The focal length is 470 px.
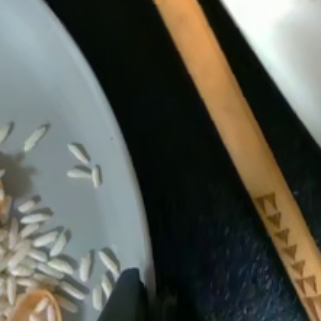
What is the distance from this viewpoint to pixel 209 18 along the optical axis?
101mm

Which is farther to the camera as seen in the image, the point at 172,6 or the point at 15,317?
the point at 15,317

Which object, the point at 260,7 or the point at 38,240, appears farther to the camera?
the point at 38,240

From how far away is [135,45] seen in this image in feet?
0.348

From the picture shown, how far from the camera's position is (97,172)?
10.9 centimetres

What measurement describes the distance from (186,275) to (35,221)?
0.038 meters

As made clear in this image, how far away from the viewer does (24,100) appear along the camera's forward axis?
11.3 cm

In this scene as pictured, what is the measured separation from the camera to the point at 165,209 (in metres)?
0.108

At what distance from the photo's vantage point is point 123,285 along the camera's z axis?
8.5cm

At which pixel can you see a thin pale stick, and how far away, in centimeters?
(217,112), 9.5 centimeters

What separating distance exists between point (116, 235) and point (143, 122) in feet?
0.087

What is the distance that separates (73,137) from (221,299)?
0.050 meters

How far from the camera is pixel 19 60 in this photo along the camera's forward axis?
0.111 m

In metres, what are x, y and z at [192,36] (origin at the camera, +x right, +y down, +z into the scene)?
(0.006, -0.025, 0.093)

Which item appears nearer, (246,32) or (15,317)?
(246,32)

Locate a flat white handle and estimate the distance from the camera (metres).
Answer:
[316,83], 0.093 metres

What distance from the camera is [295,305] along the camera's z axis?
105 millimetres

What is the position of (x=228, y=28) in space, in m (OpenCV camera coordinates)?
(0.015, -0.029, 0.101)

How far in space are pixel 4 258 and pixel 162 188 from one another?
0.135 feet
